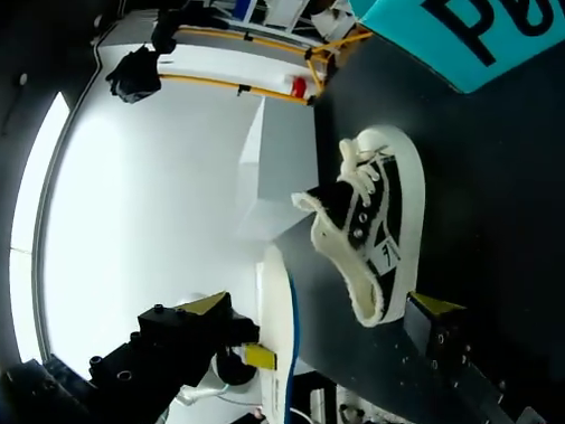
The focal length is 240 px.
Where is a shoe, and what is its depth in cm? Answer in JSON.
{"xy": [367, 227], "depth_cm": 24.7}
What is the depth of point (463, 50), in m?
0.147
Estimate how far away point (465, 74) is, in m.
0.177
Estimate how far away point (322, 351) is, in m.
0.449
